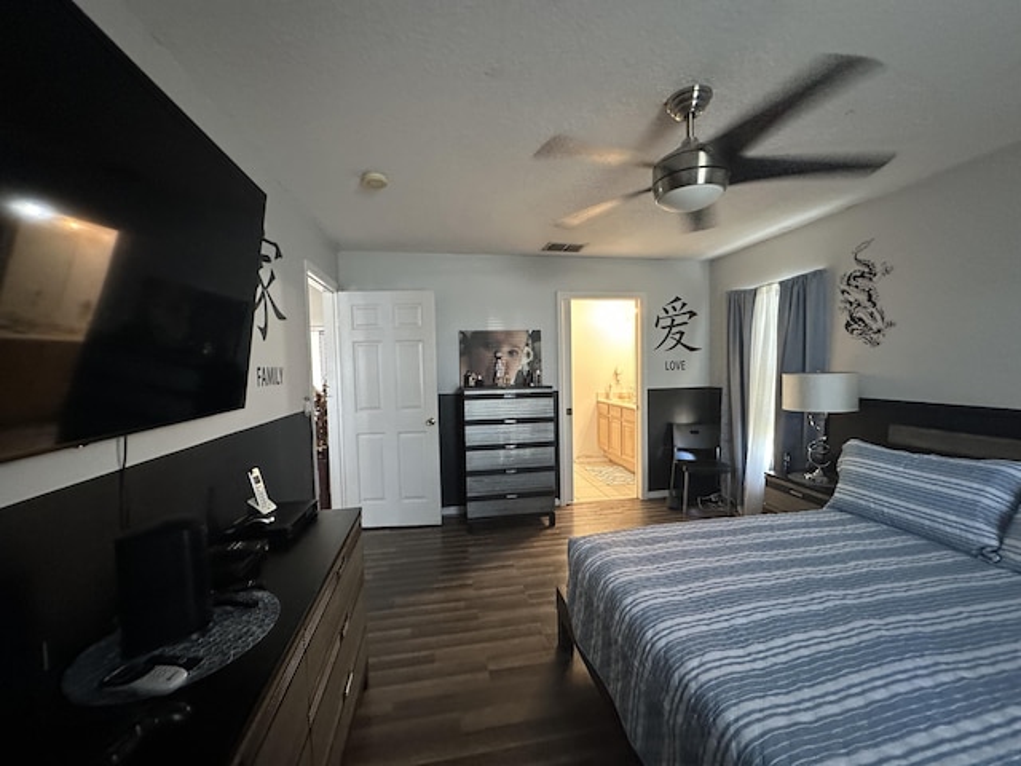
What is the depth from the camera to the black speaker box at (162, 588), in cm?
94.1
